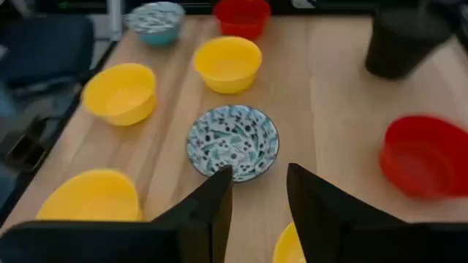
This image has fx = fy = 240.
the yellow bowl at (228, 55) left or right of hand: Left.
fingertips to the yellow bowl at (228, 55) along approach axis: 382 millimeters.
camera range to the patterned bowl at (232, 138): 330 millimeters.
the red mini bowl at (425, 150) L-R distance from jaws: 259 millimeters to the right.
forward gap from the jaw tips along the tool axis to the red mini bowl at (425, 150): 207 millimeters.
in-hand camera vertical offset from the tool axis to the yellow bowl at (228, 55): 34 millimeters up.
the patterned bowl at (232, 138) left/right of gripper: Left.
